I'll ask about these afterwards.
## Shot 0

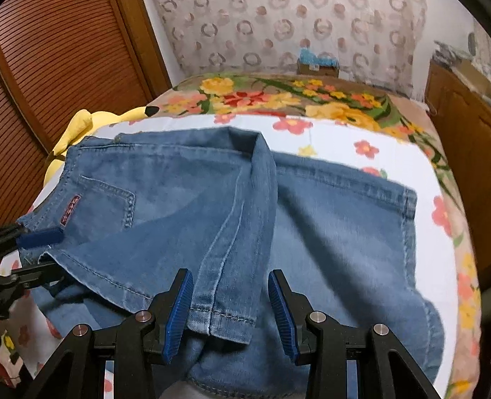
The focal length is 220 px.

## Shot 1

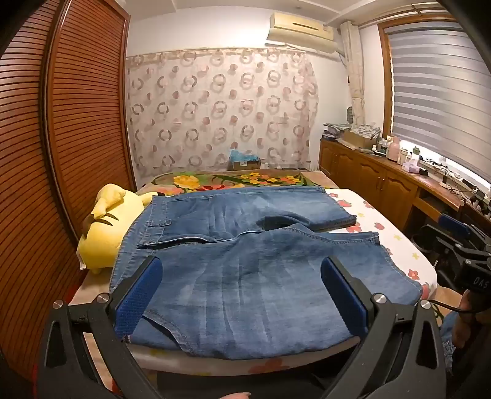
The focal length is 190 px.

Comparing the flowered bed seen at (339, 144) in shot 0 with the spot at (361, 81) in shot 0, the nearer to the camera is the flowered bed seen at (339, 144) in shot 0.
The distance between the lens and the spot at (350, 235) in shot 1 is 367 millimeters.
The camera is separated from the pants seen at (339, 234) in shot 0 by 164 millimeters.
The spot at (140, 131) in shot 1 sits 1867 millimeters from the camera.
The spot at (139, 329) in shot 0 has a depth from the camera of 60 millimeters.
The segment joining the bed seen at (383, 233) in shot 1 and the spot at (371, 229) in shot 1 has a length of 38 millimeters.
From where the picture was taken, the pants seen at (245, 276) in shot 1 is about 288 millimeters away.
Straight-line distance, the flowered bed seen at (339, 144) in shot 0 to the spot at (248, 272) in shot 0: 200 millimeters.
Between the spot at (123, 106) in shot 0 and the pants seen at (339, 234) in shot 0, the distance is 1239 millimeters.
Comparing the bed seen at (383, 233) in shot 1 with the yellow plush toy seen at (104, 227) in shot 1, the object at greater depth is the yellow plush toy.
